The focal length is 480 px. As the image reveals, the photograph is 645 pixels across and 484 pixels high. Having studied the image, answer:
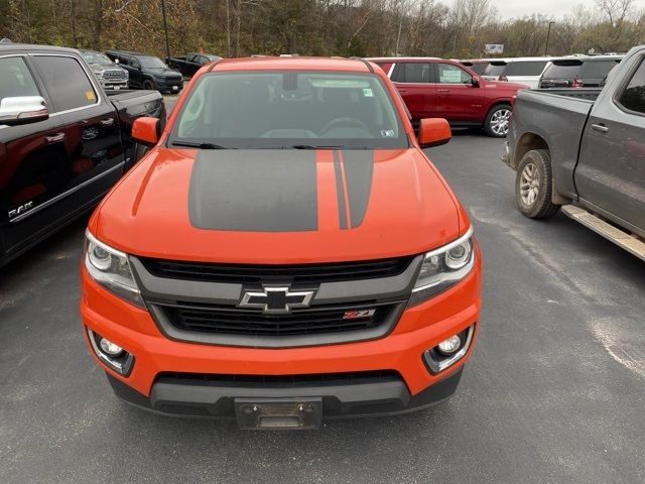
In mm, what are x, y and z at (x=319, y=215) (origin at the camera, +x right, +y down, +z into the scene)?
(-11, -112, 2010)

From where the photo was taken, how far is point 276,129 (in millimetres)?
2996

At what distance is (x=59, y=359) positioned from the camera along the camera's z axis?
2902mm

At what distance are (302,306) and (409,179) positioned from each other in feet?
3.04

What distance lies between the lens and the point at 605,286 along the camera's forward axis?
3926 mm

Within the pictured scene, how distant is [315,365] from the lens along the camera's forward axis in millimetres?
1805

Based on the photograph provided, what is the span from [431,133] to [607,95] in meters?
2.02

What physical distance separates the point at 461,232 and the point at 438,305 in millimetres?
345

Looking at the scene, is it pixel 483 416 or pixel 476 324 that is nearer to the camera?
pixel 476 324

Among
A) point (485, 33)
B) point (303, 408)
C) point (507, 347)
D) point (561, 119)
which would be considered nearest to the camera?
point (303, 408)

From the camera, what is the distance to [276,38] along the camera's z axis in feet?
148

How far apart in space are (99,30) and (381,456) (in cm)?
3271

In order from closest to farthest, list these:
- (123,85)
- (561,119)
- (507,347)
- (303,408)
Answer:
(303,408)
(507,347)
(561,119)
(123,85)

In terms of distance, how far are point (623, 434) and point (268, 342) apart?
185 centimetres

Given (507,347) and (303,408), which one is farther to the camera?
(507,347)

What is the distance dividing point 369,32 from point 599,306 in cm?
5736

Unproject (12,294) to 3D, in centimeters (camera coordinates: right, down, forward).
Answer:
(-239, 41, 371)

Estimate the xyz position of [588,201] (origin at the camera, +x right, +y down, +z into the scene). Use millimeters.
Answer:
(2443, -376, 4422)

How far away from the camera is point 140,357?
1.87 m

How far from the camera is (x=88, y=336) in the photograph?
2096mm

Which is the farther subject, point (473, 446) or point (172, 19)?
point (172, 19)

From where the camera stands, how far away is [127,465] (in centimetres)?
217

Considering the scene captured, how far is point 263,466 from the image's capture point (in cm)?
217
